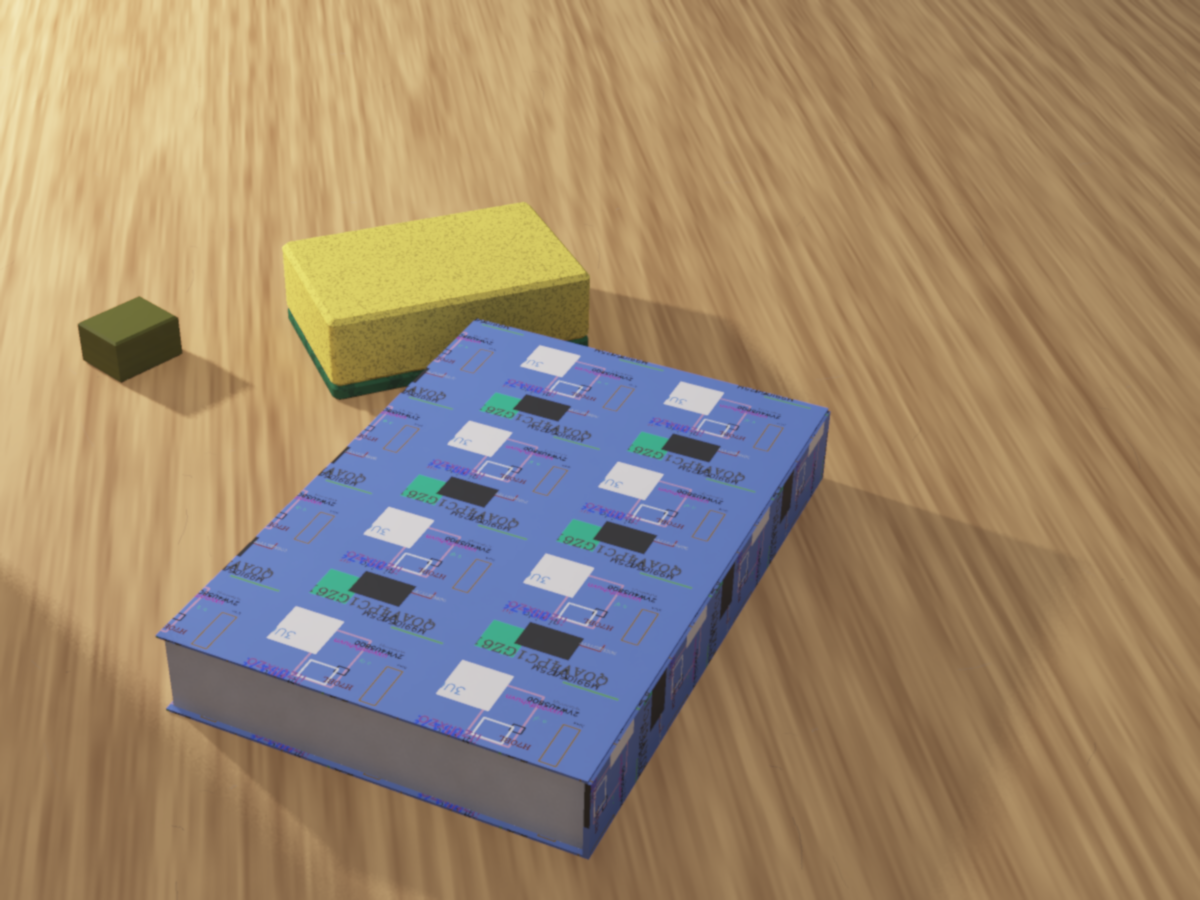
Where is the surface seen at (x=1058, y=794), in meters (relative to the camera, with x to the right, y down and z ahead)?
(0.139, 0.105, 0.564)

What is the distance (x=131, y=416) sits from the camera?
2.367ft

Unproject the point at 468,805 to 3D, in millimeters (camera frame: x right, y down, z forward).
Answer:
(-39, 105, 550)

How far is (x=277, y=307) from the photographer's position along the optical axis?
2.603 feet

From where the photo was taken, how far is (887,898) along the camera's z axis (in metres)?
0.528

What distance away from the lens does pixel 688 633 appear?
1.890 feet

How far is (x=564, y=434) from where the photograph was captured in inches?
26.12

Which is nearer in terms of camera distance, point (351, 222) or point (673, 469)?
point (673, 469)

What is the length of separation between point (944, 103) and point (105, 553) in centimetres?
53.8

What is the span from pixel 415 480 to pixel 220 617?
93 mm

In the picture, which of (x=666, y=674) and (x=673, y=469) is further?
(x=673, y=469)

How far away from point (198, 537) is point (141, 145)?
0.330 m

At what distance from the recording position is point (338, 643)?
0.566m

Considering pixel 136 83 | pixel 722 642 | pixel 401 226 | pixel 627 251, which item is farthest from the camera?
pixel 136 83

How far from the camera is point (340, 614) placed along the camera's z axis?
57.8 centimetres

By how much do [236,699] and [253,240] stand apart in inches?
12.78

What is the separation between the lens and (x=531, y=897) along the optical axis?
525 millimetres

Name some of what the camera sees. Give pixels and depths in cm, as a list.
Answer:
- block (130, 339): 73.4 cm
- sponge (427, 292): 73.4 cm
